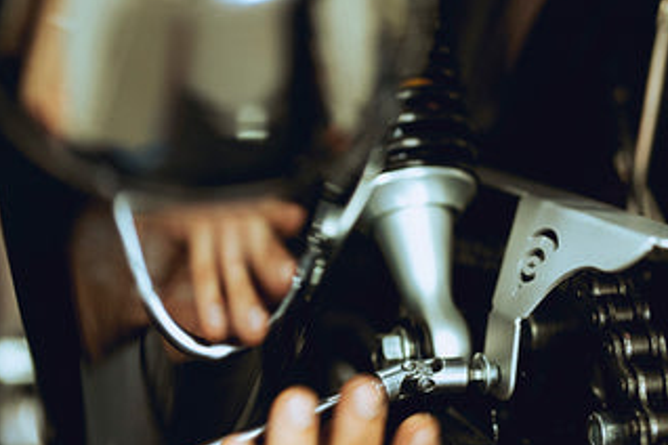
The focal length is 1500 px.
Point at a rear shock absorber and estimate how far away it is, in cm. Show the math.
Location: (425, 208)
Edge pixels: (421, 351), (437, 45)
Size in the image = sqrt((437 - 421)^2 + (351 - 45)^2) = 306 px
Physical size: about 12.6 cm
Distance = focal length * physical size / size in the image = 1500 * 12.6 / 306 = 61.8 cm
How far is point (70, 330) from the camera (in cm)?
62.7
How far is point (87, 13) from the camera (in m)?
0.43
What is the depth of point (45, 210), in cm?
58.7
